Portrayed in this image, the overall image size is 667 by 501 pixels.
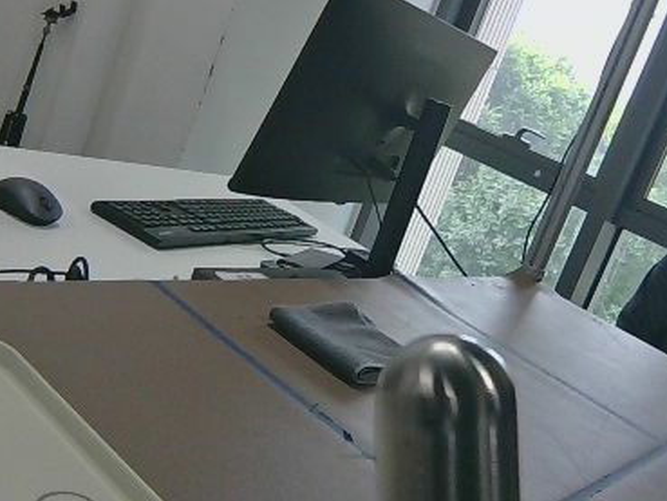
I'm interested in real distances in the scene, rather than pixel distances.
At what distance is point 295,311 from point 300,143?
1.246ft

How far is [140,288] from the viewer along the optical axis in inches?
30.91

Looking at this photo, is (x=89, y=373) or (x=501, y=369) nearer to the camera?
(x=501, y=369)

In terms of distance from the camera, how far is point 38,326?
2.117 ft

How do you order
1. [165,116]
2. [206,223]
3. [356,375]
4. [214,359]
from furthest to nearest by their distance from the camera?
[165,116]
[206,223]
[356,375]
[214,359]

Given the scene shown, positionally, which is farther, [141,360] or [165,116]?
[165,116]

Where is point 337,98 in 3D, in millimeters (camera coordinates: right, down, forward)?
(5, -208, 1141)

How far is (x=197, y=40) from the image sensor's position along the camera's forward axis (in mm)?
2429

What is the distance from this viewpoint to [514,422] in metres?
0.12

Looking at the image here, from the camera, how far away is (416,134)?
1.24 m

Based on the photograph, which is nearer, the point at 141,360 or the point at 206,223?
the point at 141,360

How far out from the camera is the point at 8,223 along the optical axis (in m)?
1.11

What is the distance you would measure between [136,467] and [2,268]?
0.53 metres

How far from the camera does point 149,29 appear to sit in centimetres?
254.3

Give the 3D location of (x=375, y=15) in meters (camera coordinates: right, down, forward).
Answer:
(0.055, -0.313, 1.102)

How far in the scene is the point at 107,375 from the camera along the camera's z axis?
0.61 m

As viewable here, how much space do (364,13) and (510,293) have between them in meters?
0.49

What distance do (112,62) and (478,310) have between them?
6.155 ft

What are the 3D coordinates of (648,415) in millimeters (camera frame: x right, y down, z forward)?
(366, 192, 973)

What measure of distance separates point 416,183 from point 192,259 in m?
0.35

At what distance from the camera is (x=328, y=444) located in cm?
63.3

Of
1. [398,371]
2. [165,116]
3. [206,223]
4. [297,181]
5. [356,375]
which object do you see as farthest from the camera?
[165,116]

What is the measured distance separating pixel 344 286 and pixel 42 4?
211.0 centimetres
